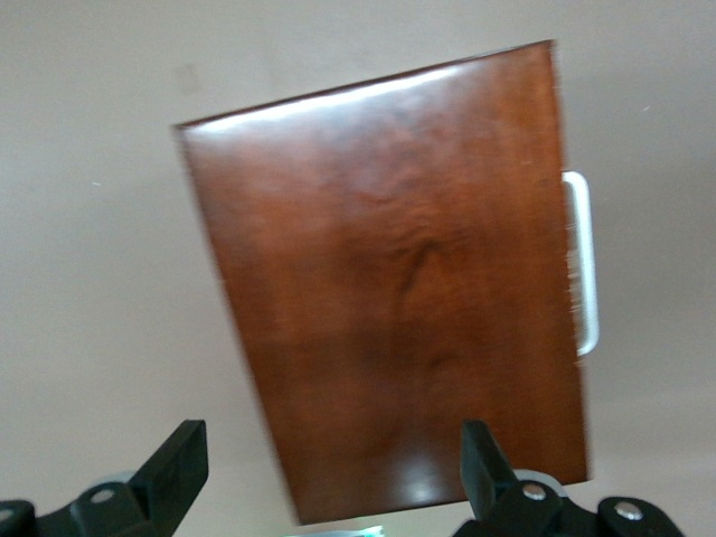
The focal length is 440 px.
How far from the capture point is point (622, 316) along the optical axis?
0.541 metres

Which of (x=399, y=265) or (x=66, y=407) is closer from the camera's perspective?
(x=399, y=265)

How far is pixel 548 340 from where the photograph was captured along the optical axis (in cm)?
32.7

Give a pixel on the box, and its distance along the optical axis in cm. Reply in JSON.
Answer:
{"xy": [403, 303], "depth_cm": 32.3}

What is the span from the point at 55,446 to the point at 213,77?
0.556 m

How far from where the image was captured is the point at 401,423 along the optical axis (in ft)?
1.152

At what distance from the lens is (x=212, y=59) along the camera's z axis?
1.559ft

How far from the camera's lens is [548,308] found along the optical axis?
12.58 inches

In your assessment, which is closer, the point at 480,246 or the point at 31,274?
the point at 480,246

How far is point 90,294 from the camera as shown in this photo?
0.552 metres

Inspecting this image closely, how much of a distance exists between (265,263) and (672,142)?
1.555 feet

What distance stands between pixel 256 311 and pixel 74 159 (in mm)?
356

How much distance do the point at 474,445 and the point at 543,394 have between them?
23.9cm

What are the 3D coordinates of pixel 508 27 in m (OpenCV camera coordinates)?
(0.157, -0.263, 0.459)

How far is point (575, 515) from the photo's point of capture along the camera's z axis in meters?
0.103

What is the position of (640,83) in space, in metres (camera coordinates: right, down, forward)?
(0.304, -0.207, 0.469)

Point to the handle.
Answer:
(581, 262)

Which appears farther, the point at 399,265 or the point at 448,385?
the point at 448,385

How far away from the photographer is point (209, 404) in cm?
59.1
